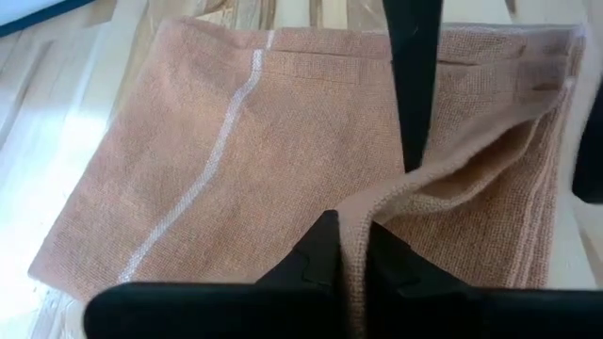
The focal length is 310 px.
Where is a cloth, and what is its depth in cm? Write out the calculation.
Location: (252, 142)
Edges: (86, 170), (556, 181)
Span in pixels = √((556 - 86)² + (181 - 170)²) = 470 px
Real span ≈ 27.9 cm
Distance = focal length × real span / span in pixels = 310 × 27.9 / 470 = 18.4 cm
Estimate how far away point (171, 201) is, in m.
0.185
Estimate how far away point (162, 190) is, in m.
0.190
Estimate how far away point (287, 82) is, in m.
0.197
